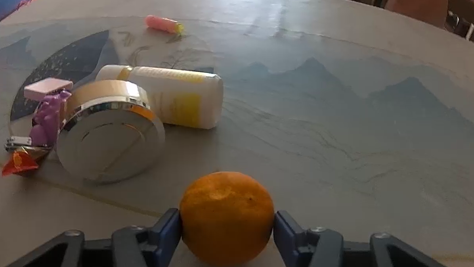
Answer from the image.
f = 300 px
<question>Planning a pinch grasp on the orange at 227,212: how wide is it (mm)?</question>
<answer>41 millimetres</answer>
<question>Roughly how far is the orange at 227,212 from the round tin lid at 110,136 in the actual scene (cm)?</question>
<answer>11.2 centimetres</answer>
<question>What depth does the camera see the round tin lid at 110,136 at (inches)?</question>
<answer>7.6 inches</answer>
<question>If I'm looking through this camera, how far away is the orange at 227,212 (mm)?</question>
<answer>124 millimetres</answer>
